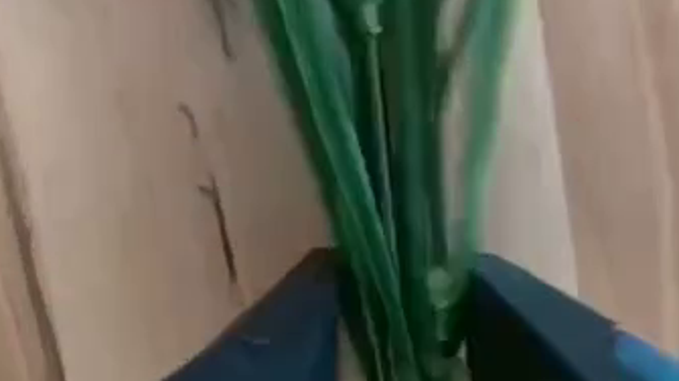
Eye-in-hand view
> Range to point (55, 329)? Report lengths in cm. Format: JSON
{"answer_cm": 10.3}
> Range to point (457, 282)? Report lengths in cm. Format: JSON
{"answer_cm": 9.6}
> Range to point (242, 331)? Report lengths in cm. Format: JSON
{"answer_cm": 7.7}
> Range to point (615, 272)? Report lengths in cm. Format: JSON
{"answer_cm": 9.7}
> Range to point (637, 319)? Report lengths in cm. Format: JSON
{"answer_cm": 10.0}
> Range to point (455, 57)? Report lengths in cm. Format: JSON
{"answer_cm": 9.3}
